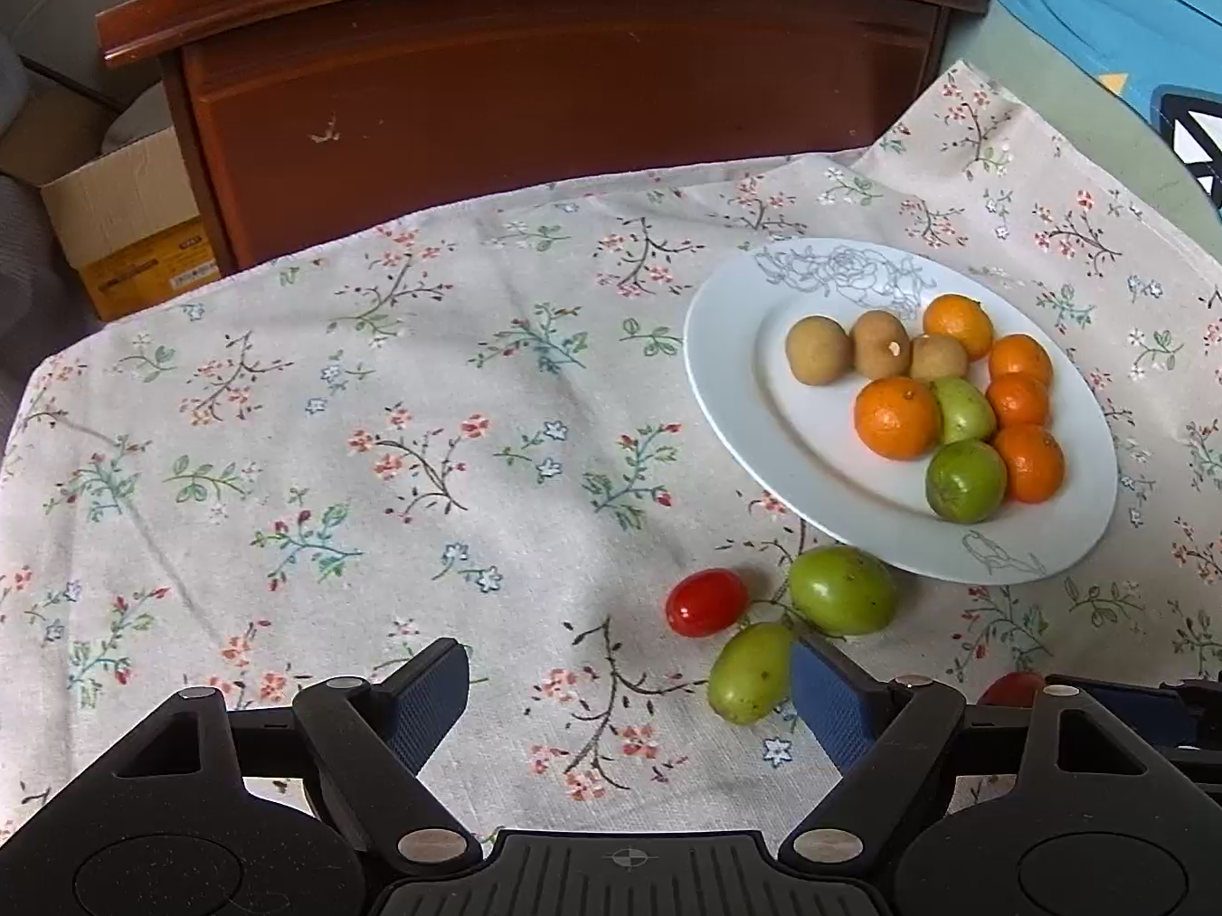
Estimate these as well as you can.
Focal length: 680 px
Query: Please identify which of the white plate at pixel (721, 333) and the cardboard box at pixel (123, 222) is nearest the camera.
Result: white plate
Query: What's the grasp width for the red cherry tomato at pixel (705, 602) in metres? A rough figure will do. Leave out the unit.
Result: 0.03
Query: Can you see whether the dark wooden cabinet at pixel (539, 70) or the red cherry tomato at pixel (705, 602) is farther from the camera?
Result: dark wooden cabinet
